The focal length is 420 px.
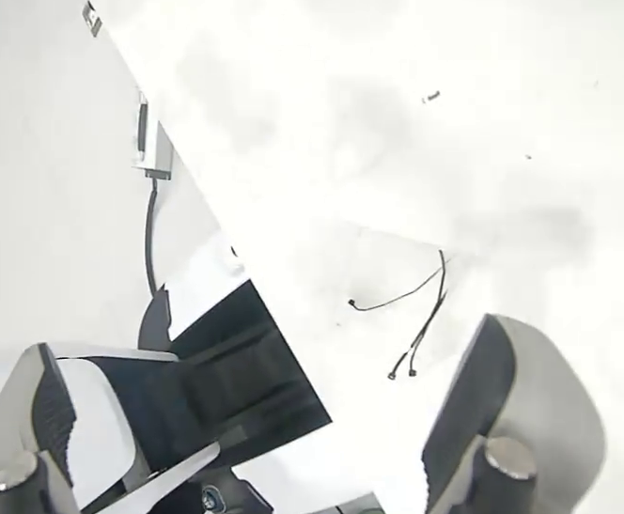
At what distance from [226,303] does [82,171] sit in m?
1.184

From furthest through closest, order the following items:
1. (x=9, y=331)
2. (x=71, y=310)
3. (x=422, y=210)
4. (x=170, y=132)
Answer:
(x=9, y=331) > (x=71, y=310) > (x=170, y=132) > (x=422, y=210)

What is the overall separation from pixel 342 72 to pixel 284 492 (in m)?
0.743

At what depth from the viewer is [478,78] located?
31.3 cm

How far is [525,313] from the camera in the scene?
297mm

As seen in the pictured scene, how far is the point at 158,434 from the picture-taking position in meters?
0.700

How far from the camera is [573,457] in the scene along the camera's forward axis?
7.8cm

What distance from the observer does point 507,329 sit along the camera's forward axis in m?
0.096

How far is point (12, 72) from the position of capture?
1.858m

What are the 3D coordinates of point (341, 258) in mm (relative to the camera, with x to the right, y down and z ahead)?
(21, 5, 361)

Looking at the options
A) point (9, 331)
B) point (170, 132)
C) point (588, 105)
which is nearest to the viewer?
point (588, 105)

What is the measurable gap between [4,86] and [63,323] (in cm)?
114.7

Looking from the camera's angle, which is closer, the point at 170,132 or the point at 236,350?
the point at 170,132

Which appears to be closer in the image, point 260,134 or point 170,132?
point 260,134

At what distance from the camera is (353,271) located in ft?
1.168

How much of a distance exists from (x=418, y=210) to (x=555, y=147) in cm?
8.6

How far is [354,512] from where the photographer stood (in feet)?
3.441

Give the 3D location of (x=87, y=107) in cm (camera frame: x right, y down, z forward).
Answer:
(-87.4, -56.5, 159.5)

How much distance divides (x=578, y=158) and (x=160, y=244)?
1326mm

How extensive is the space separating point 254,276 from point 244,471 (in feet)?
1.922

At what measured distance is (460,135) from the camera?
31.8 cm

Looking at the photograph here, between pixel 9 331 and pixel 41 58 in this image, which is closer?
pixel 41 58

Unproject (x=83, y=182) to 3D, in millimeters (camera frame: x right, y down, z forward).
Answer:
(-937, -294, 1636)
